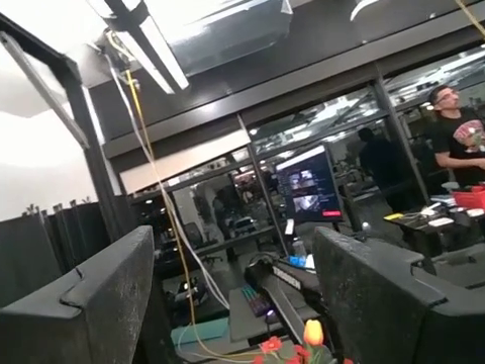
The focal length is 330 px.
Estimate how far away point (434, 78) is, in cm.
348.5
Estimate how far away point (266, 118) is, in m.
3.647
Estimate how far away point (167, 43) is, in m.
1.869
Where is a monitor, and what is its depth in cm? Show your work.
Position in the image: (305, 176)
Opposite edges: (299, 155), (316, 221)
Apparent size = sqrt((316 - 299)^2 + (221 - 155)^2) = 68 px
Real size: about 30.1 cm
Distance from the camera = focal length * real size / apparent size = 330 * 30.1 / 68 = 146.1 cm
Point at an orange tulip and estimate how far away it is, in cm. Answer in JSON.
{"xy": [314, 337], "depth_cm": 76.7}
